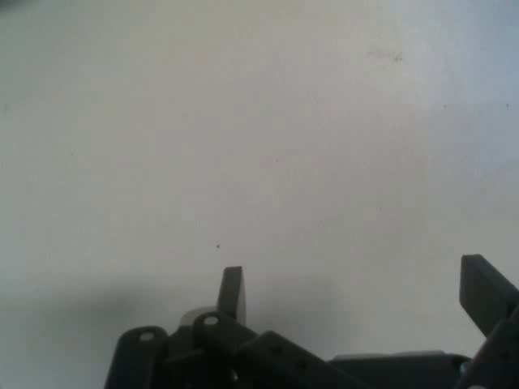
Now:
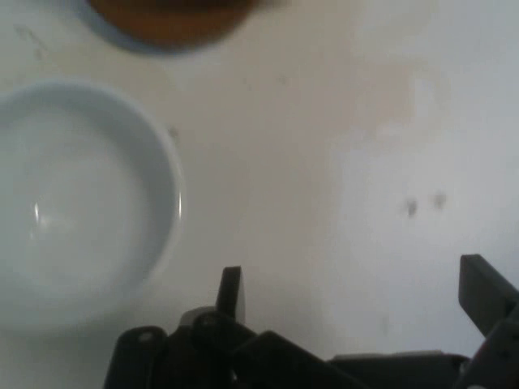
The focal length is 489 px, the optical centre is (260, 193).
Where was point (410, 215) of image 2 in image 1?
out of view
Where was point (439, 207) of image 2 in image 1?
out of view
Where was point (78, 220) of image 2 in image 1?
out of view
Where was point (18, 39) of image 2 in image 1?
out of view
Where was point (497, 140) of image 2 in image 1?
out of view
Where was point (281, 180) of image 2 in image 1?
out of view
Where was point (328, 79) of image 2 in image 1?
out of view
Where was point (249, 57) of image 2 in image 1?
out of view
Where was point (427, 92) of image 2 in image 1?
out of view
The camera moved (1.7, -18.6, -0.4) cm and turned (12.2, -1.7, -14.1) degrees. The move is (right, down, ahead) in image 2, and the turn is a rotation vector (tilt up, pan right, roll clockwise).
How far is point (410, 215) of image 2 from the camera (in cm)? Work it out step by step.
Same point in image 1: out of view, so can't triangulate
Depth ≈ 32.7 cm
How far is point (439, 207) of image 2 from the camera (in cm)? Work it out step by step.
Same point in image 1: out of view, so can't triangulate
Depth ≈ 32.8 cm
